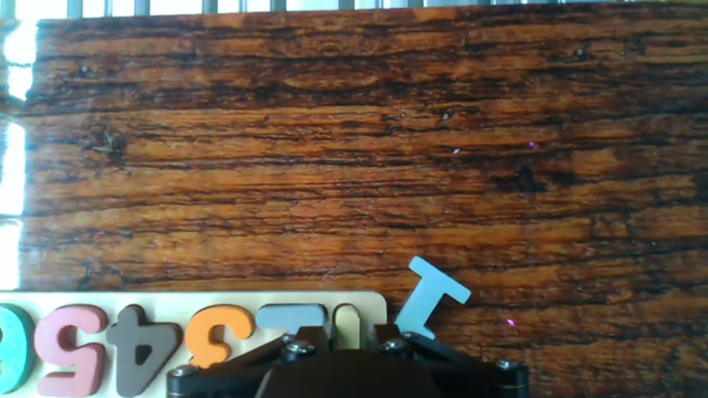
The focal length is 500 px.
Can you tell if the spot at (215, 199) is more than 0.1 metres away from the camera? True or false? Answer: True.
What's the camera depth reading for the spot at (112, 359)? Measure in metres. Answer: 0.262
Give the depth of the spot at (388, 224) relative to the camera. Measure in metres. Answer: 0.273
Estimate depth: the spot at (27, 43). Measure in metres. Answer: 0.286
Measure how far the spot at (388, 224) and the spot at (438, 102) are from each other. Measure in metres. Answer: 0.074
